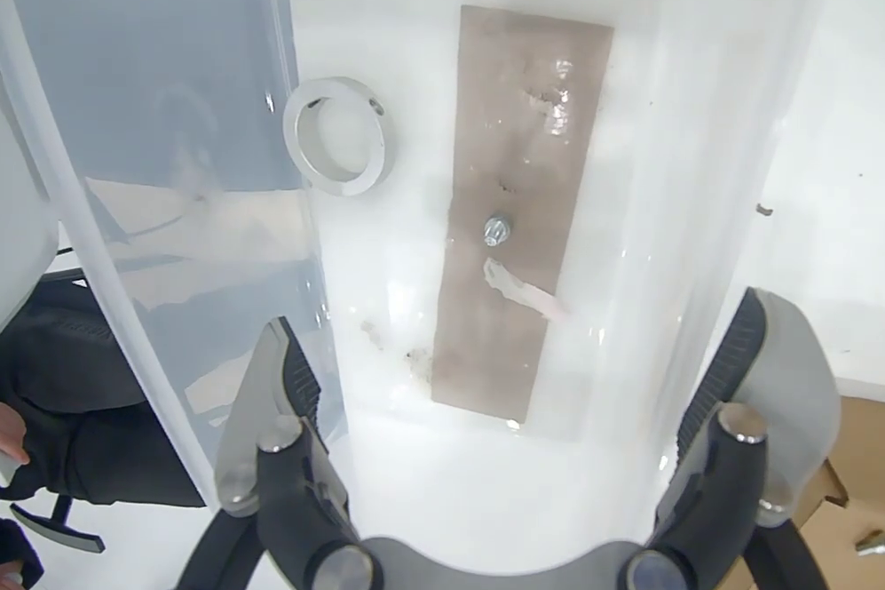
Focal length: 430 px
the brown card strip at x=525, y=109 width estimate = 5.8 centimetres
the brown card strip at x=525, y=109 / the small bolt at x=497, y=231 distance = 5.6 centimetres
